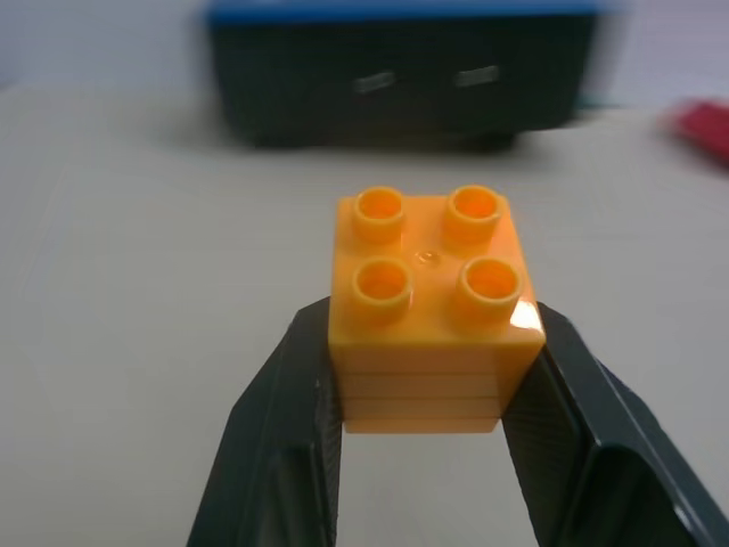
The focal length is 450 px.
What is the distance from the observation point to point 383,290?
0.072 m

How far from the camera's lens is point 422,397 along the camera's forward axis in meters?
0.078

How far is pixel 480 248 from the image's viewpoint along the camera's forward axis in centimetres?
7.6

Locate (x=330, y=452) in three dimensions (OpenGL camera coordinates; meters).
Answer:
(-0.005, -0.026, -0.066)

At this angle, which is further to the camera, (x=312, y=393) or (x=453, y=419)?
(x=453, y=419)

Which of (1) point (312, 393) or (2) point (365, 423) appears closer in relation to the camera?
(1) point (312, 393)

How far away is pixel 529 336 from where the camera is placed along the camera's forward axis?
0.067 m

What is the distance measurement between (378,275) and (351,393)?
0.022m

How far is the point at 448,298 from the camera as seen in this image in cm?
7.1

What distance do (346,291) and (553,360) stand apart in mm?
33

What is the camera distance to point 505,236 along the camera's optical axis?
7.8 cm

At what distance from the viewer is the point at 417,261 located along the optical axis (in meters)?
0.075

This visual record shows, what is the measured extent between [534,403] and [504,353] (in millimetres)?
10

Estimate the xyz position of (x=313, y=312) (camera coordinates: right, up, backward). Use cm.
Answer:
(-0.9, -0.7, -8.0)

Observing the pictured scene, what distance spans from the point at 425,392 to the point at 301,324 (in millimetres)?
24

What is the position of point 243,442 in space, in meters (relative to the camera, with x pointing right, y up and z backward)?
(-0.016, -0.022, -0.059)

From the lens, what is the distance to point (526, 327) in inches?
2.65

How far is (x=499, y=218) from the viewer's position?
74mm

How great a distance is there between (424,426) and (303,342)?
0.033m
